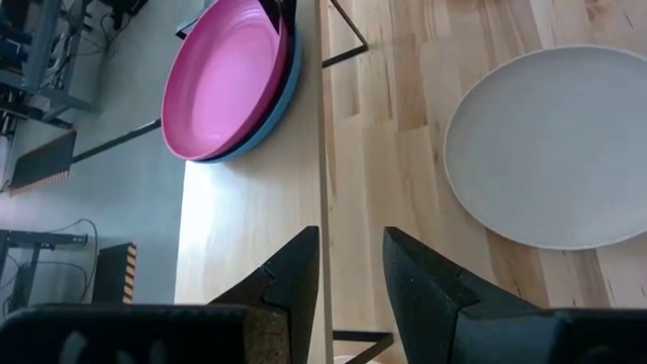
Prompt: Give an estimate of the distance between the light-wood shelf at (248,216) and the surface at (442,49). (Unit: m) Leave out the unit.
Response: 0.323

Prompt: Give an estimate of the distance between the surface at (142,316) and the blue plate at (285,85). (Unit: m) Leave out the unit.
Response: 0.294

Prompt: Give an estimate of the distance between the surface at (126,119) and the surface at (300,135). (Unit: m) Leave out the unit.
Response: 2.969

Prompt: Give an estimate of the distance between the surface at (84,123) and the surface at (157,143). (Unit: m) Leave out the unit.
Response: 1.505

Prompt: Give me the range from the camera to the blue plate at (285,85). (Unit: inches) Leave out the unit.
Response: 12.1

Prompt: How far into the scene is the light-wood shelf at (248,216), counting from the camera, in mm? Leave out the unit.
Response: 334

